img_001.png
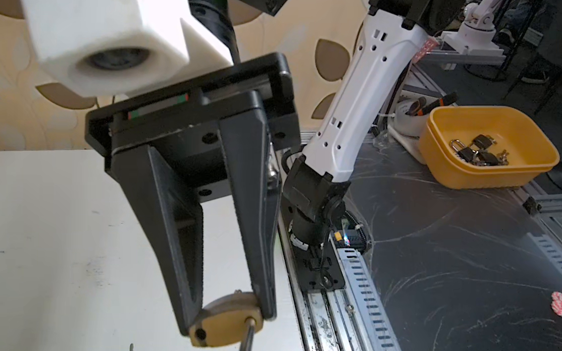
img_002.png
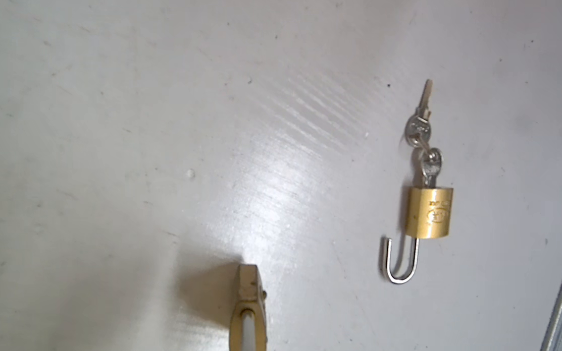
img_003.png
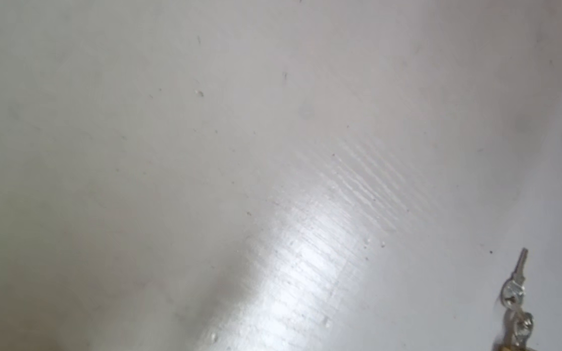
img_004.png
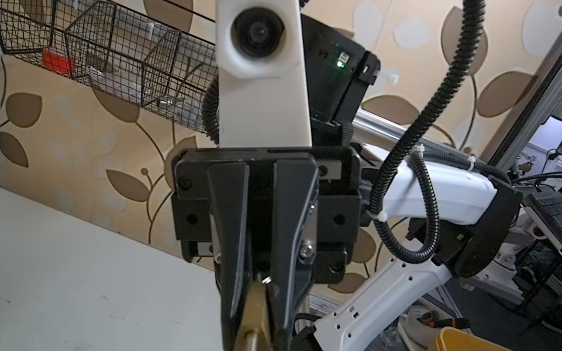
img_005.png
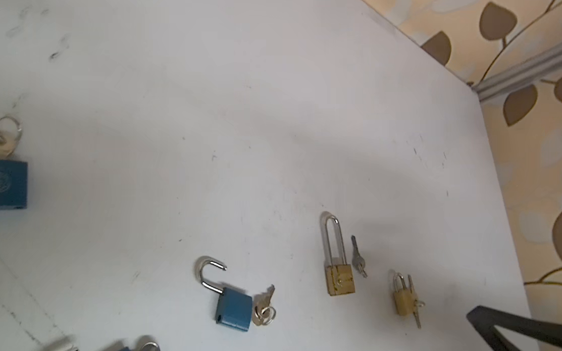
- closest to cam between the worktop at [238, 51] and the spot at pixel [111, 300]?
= spot at pixel [111, 300]
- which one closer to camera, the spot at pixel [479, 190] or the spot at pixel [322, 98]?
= spot at pixel [322, 98]
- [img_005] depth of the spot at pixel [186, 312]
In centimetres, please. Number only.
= 22.4
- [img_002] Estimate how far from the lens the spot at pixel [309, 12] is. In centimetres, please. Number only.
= 14.0
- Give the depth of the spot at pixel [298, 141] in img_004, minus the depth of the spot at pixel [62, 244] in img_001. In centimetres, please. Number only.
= -31.6
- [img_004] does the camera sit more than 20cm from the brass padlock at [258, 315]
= No.
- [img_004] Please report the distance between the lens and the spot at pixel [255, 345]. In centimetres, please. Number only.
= 9.7
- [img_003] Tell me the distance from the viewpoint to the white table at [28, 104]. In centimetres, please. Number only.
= 8.9
